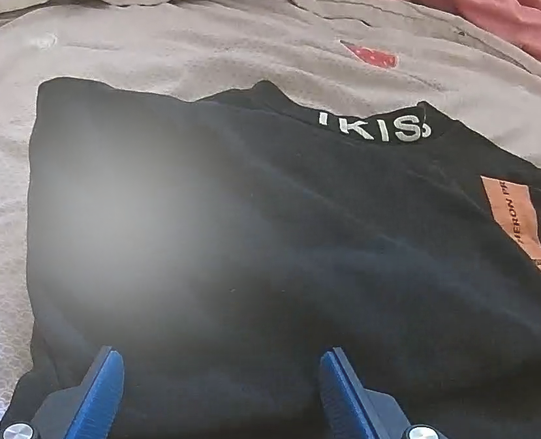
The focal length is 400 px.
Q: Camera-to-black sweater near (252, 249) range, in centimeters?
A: The photo places the black sweater near (252, 249) at a depth of 13.6 centimeters.
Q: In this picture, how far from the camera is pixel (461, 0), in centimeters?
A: From the lens, pixel (461, 0) is about 49.1 centimeters away.
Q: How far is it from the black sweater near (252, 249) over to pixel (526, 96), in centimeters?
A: The estimated distance from pixel (526, 96) to the black sweater near (252, 249) is 50.2 centimeters.
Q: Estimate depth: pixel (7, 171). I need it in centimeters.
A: Looking through the camera, pixel (7, 171) is about 18.8 centimeters away.
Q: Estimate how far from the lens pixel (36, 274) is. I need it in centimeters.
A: Pixel (36, 274) lies at roughly 12.3 centimeters from the camera.
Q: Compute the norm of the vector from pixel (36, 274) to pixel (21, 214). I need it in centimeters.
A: The segment joining pixel (36, 274) and pixel (21, 214) has a length of 6.4 centimeters.
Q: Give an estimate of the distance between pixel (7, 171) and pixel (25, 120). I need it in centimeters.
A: A string stretched from pixel (7, 171) to pixel (25, 120) would measure 5.3 centimeters.
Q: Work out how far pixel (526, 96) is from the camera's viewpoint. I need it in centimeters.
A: Pixel (526, 96) has a depth from the camera of 44.4 centimeters.
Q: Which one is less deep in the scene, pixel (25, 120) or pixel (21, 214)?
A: Between pixel (25, 120) and pixel (21, 214), the lens is nearest to pixel (21, 214).
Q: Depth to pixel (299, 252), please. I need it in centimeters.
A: Along the camera's viewing axis, pixel (299, 252) is 13.8 centimeters out.
